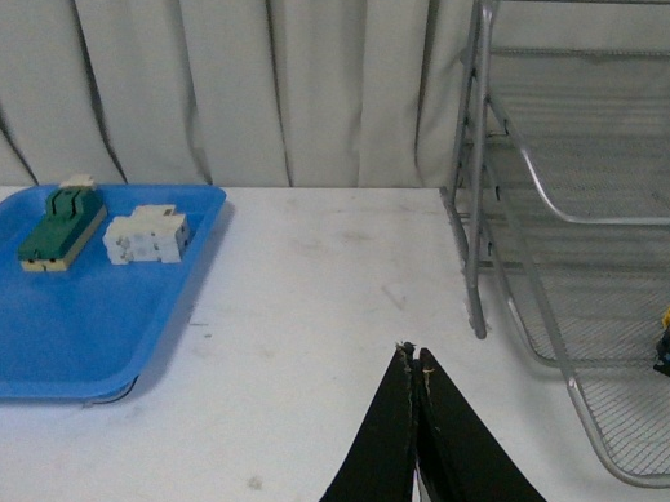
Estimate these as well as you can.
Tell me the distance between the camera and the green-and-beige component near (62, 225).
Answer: Approximately 58.8 cm.
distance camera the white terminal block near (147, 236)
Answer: Approximately 55.5 cm.
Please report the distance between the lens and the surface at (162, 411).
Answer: Approximately 40.5 cm.
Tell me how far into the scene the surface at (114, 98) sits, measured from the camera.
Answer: Approximately 63.4 cm.
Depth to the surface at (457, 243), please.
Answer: Approximately 57.8 cm.
